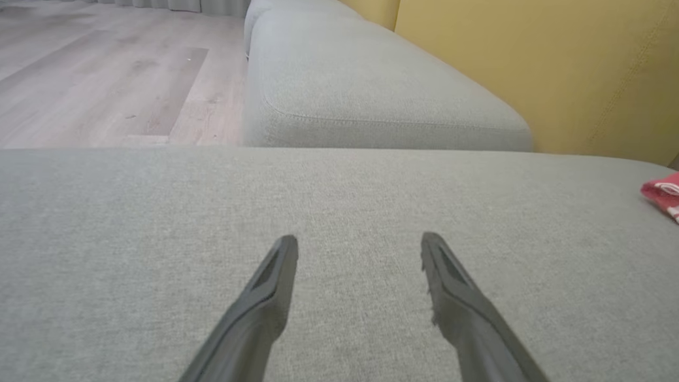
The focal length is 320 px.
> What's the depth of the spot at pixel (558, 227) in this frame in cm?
24.7 centimeters
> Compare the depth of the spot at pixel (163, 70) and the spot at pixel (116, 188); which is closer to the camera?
the spot at pixel (116, 188)
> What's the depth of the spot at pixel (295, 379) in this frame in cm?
13.3 centimeters
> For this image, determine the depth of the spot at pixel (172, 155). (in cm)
30.2 centimeters
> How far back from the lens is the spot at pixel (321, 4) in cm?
172.5 centimeters
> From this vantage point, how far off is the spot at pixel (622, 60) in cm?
52.5 centimeters
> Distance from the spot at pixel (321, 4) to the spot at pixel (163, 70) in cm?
86.4 centimeters
